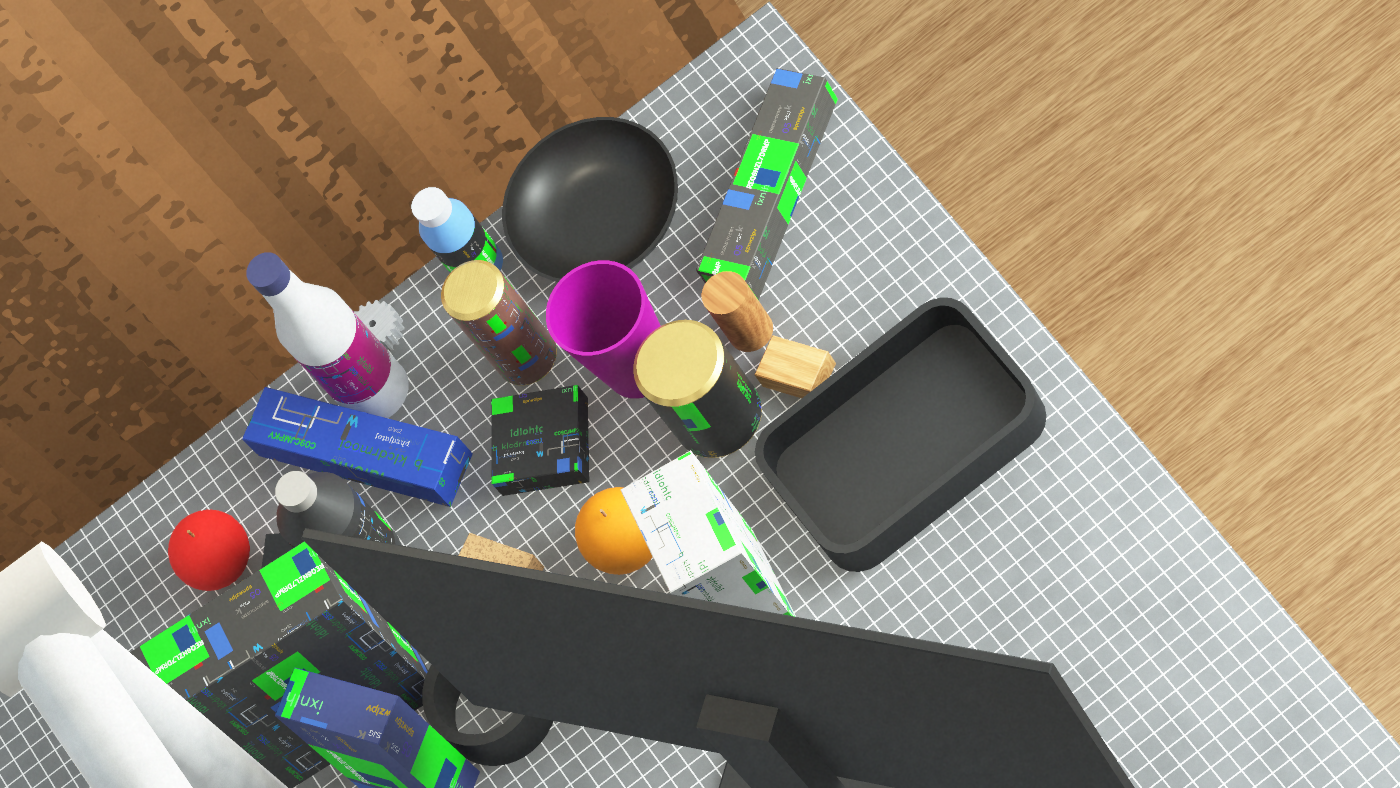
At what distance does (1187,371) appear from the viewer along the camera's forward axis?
156.14 inches

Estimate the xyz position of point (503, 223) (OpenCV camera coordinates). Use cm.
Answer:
(-16.2, -14.1, 333.1)

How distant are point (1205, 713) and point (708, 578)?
1.257 ft

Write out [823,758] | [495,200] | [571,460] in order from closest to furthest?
[823,758] → [571,460] → [495,200]

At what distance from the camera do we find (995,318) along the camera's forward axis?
10.485 ft

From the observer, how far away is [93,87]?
11.232 ft

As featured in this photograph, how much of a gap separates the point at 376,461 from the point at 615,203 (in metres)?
0.29

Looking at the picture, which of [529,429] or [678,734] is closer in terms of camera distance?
[678,734]

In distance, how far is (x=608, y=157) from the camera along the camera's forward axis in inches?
132.22

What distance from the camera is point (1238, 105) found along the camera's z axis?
4070 millimetres

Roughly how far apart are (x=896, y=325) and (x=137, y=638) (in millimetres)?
682

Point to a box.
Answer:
[264,649]

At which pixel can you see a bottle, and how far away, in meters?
(330, 340), 3.211 meters

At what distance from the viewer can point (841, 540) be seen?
124.17 inches

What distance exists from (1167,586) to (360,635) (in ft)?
2.02

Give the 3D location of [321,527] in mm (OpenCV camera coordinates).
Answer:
(-297, 105, 3172)

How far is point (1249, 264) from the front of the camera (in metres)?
3.99

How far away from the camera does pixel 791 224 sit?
10.791ft

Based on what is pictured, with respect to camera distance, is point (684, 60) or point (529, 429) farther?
point (684, 60)
